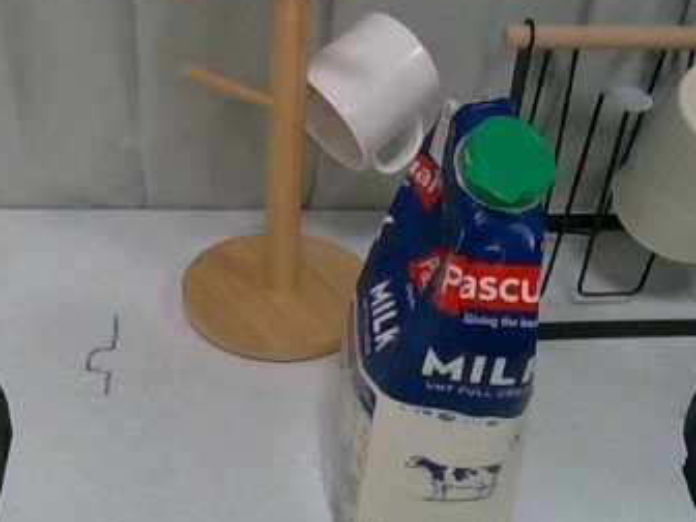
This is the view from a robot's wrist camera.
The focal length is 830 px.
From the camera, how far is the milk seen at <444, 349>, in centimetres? About 29.6 cm.
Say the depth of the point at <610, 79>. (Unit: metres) About 0.564 m.
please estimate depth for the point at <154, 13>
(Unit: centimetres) About 49.7 cm.
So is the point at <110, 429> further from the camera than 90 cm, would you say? No.
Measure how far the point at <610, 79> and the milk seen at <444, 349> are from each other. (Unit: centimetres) About 33.8 cm.
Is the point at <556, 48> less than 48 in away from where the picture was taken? Yes.
